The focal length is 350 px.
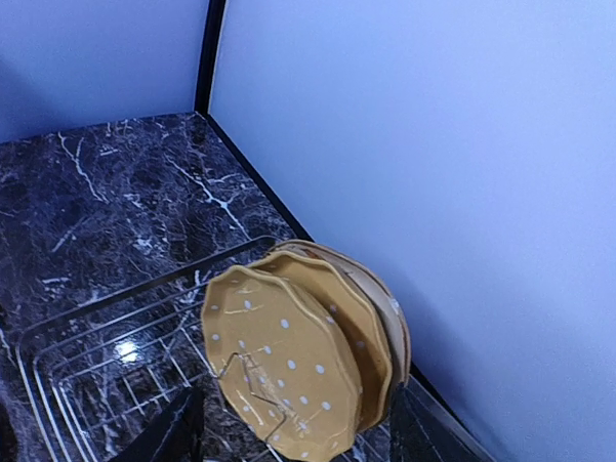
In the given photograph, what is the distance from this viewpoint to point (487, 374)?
0.38 meters

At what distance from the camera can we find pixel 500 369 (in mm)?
364

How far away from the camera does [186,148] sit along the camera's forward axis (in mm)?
689

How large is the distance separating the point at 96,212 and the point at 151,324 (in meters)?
0.23

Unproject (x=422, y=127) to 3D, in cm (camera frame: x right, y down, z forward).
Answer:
(13.7, -12.2, 39.1)

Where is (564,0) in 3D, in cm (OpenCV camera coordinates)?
(24.1, -21.3, 21.7)

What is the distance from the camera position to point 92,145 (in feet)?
2.02

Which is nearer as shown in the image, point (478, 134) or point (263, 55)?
point (478, 134)

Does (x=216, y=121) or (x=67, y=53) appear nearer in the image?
(x=67, y=53)

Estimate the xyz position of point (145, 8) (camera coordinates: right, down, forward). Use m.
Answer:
(-0.352, -0.486, 0.603)

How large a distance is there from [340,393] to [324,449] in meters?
0.07

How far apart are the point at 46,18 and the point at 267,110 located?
1.682ft

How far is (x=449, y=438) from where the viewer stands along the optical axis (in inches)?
2.57

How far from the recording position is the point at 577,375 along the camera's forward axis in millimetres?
282

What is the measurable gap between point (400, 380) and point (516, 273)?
0.18 m

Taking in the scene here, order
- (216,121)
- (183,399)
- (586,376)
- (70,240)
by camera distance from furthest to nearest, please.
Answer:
(216,121)
(70,240)
(586,376)
(183,399)

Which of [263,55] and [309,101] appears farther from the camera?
[263,55]

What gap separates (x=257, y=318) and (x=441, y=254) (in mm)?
239

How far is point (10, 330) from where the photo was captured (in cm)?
31.6

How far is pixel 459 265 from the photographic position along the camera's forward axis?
39.2 cm

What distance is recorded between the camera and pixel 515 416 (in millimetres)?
350

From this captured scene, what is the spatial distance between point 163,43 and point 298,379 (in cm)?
76.7

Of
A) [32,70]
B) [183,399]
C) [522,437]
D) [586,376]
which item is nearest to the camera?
[183,399]
